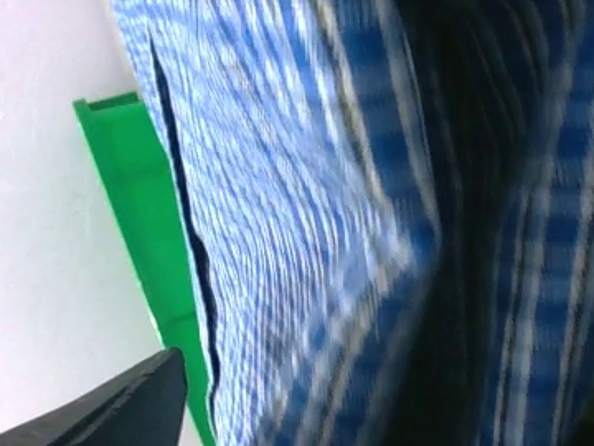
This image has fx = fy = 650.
> Which horizontal direction in the frame leads the blue checked shirt at column 414, row 96 to the green tray at column 131, row 159?
left
> camera-relative depth of the green tray at column 131, row 159 versus the blue checked shirt at column 414, row 96: farther or closer?
farther
